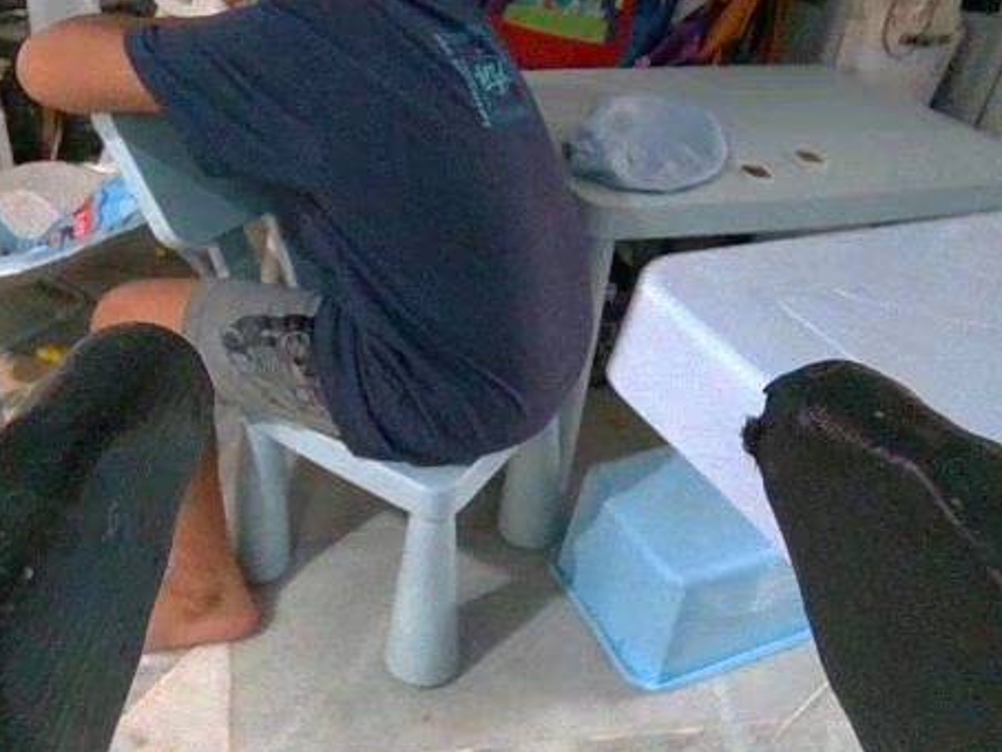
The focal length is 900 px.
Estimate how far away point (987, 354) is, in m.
0.317
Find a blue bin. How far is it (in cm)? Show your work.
Location: (680, 587)
Edges: (600, 465), (736, 665)
Apparent size = √((736 - 600)² + (665 - 465)²) = 242 px
Physical size ≈ 27.1 cm
Depth = focal length · physical size / apparent size = 900 · 27.1 / 242 = 100.8 cm
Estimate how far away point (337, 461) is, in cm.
91.6
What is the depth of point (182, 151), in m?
0.864
